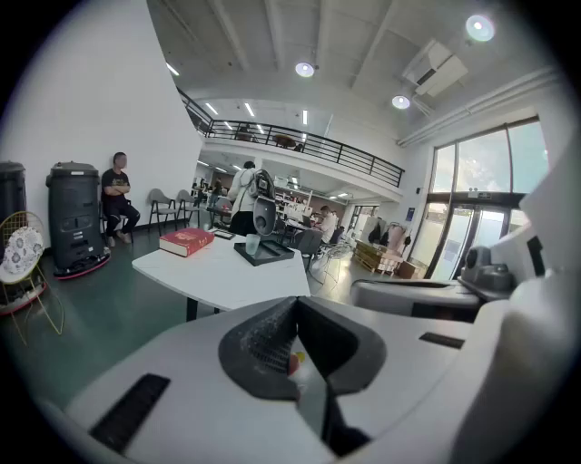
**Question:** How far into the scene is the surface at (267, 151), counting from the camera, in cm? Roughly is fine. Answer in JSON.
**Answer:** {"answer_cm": 409}

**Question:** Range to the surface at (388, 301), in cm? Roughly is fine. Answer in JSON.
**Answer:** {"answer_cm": 8}

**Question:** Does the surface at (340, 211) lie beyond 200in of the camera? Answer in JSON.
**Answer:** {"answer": true}

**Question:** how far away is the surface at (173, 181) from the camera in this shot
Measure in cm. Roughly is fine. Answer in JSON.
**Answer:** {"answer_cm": 225}

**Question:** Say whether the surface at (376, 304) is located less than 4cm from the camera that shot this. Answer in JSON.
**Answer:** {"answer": false}

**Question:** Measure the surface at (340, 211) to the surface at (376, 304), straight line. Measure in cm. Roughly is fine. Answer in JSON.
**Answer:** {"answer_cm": 644}

